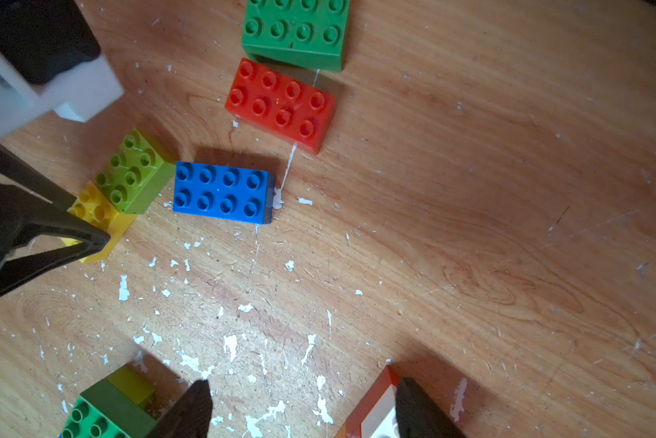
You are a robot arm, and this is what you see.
1. Kindly provide the distance between the green brick located at [292, 31] and the yellow brick located at [92, 207]. [millimetres]
177
2. What would the blue brick located at [224, 192] measure tip to tip in millimetres?
68
